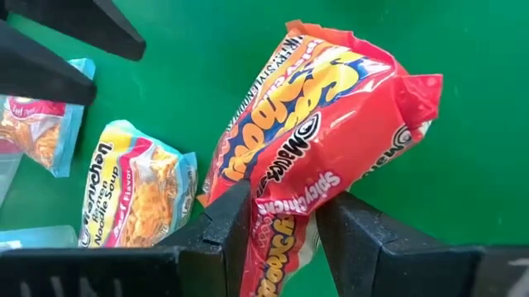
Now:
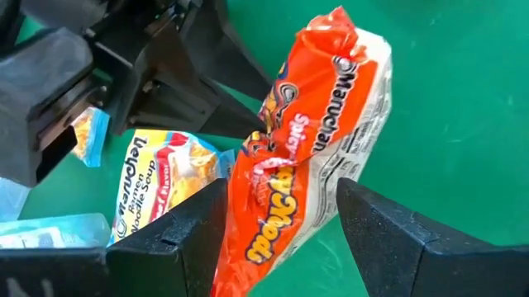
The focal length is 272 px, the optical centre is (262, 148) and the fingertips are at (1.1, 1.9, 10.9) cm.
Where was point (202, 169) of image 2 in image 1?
[160, 172]
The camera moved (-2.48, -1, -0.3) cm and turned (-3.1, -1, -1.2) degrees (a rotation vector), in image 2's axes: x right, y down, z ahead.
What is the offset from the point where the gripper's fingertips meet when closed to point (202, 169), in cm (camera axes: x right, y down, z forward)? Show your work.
In image 1: (160, 172)
Lens distortion: small
Without the rotation = (160, 172) rotated by (3.1, 1, 1.2) degrees = (165, 155)
Shift in x = 165 - 202 = -37 px
Pixels from centre = 165 - 262 = -97 px
Depth = (focal length · move right - pixels from centre · move ahead) / shift = (272 · (-2.48) - (-97) · (-0.3)) / (-37) = (-674.56 - 29.1) / (-37) = -703.66 / (-37) = 19.0 cm
Right of the camera = (x - centre x) · depth / focal length = (202 - 262) · 19.0 / 272 = -4.2 cm
Down from the camera = (y - centre y) · depth / focal length = (169 - 148) · 19.0 / 272 = 1.5 cm
Offset = (right, down, depth) - fingertips = (-4.2, 1.5, 19.0) - (1.1, 1.9, 10.9) = (-5.3, -0.4, 8.1) cm
Between the fingers? no
